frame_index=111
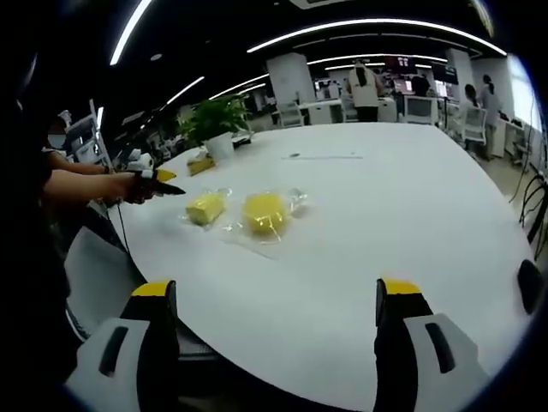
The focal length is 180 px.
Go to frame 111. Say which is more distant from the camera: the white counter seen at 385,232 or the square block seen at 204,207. the square block
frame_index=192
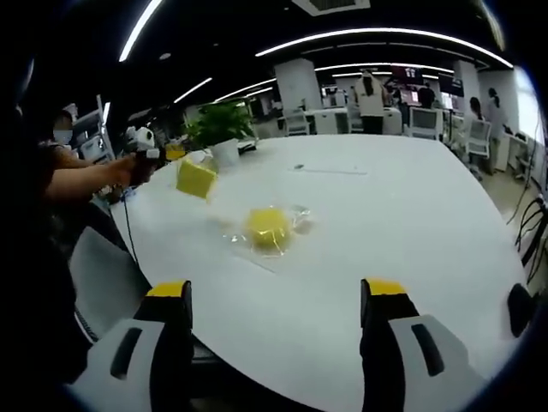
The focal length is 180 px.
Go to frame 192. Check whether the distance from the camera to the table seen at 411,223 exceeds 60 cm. no
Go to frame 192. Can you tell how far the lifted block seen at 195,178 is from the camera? about 36.0 cm
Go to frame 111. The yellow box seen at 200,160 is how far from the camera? about 79.8 cm
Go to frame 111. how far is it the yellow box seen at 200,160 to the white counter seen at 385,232 about 80.5 cm
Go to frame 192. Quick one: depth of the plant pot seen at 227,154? about 86.8 cm
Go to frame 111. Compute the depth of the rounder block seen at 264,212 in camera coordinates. about 31.5 cm
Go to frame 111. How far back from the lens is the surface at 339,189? about 38.1 cm
